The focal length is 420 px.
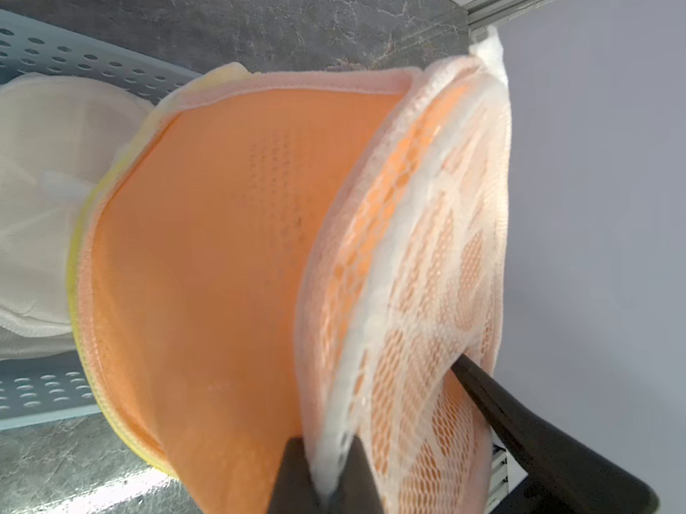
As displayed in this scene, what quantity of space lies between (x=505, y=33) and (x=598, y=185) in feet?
0.925

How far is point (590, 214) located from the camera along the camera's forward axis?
64.9cm

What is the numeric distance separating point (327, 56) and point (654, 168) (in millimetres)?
459

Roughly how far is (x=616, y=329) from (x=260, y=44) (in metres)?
0.599

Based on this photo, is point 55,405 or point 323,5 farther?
point 323,5

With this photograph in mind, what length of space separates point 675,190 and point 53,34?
69.7cm

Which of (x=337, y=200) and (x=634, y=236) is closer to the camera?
(x=337, y=200)

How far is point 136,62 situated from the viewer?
26.3 centimetres

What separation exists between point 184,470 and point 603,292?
68.3 cm

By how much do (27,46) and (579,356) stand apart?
74.2 centimetres

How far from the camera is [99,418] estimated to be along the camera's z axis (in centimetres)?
32.8

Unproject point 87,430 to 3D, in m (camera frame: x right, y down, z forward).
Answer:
(-0.197, 0.123, 0.323)

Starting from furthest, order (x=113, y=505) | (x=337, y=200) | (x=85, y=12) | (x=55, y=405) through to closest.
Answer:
(x=113, y=505)
(x=85, y=12)
(x=55, y=405)
(x=337, y=200)

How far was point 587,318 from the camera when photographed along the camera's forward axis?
66.4 centimetres

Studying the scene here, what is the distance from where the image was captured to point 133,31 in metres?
0.331

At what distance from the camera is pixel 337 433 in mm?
70

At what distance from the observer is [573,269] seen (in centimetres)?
66.9

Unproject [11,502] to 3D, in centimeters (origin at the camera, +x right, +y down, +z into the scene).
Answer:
(-22.9, 15.8, 29.1)

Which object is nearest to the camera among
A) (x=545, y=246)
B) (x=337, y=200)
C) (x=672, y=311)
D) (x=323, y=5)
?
(x=337, y=200)

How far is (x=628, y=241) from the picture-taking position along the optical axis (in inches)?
24.44

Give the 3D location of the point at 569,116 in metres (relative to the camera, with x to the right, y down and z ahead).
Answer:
(0.340, -0.203, 0.656)

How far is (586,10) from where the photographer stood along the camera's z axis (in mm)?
630
